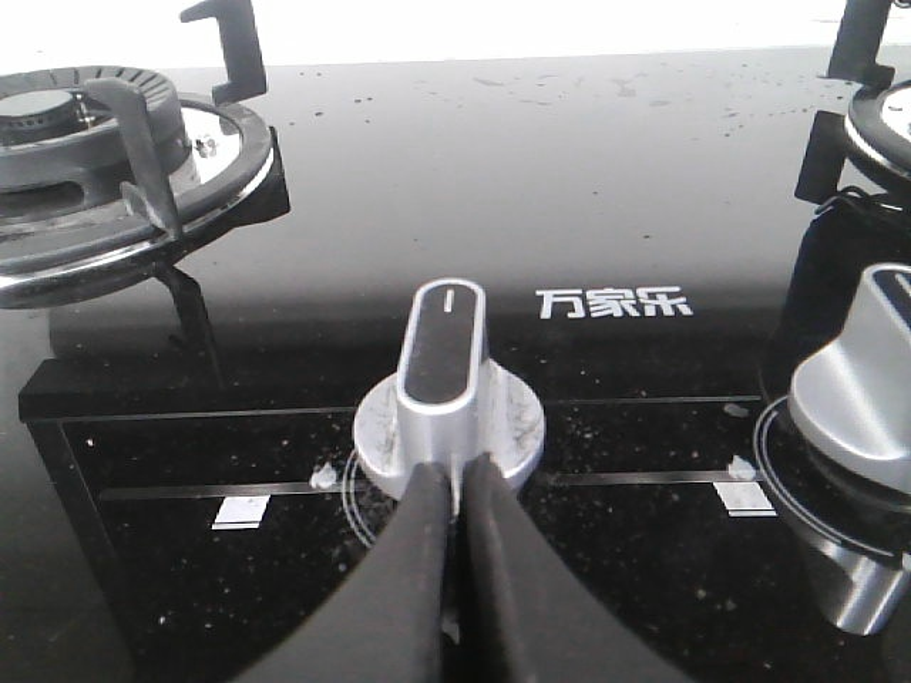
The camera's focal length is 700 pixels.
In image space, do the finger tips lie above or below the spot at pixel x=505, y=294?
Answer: below
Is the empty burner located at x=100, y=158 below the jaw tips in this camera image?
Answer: no
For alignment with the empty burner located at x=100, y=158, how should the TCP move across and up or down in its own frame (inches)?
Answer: left: 5.4 inches and up: 1.2 inches
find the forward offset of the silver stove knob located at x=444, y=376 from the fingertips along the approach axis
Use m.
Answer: 0.027 meters
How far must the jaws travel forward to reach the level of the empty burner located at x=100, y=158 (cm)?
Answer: 18.9 centimeters
